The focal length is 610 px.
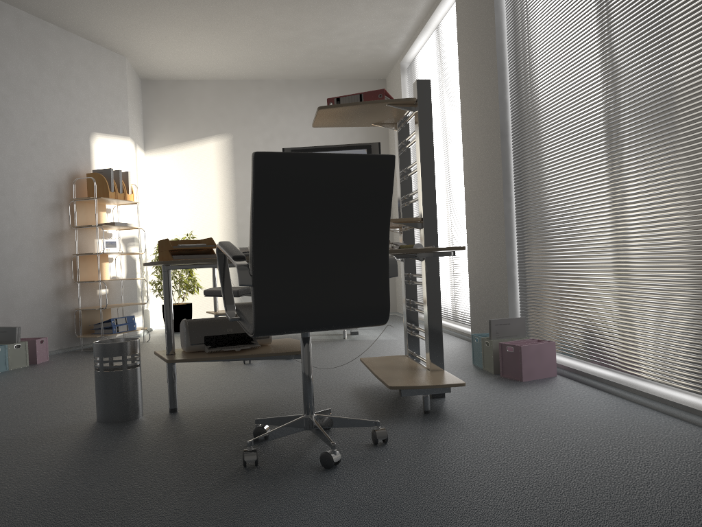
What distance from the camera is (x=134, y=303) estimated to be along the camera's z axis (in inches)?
235

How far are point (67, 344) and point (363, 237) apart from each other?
4.43 meters

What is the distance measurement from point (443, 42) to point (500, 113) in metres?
1.71

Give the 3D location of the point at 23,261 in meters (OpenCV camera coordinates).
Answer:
(-2.77, -0.02, 5.14)

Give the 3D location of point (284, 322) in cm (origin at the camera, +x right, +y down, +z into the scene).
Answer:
(-22, 20, 201)

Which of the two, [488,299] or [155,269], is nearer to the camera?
[488,299]

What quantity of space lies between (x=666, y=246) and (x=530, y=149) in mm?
1425

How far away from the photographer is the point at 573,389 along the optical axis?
3036 millimetres

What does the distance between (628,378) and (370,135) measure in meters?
5.30

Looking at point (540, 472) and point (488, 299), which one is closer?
point (540, 472)

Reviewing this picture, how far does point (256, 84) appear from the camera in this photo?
24.6 ft

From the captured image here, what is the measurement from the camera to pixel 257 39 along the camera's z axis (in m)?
6.17

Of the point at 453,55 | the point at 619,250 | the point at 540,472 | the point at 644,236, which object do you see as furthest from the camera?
the point at 453,55

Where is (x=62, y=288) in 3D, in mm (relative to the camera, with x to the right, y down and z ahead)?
(-2628, 228, 5528)

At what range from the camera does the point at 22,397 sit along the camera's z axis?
3.49m

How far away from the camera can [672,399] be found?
2.54 meters

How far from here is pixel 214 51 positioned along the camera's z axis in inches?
254

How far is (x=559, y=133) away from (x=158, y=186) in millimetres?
5201

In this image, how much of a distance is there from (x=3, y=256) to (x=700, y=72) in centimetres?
498

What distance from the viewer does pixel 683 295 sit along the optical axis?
8.24 feet

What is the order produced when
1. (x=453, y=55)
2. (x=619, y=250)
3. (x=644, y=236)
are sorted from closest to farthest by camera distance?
(x=644, y=236), (x=619, y=250), (x=453, y=55)

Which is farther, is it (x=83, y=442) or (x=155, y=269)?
(x=155, y=269)

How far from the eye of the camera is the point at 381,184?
206 centimetres
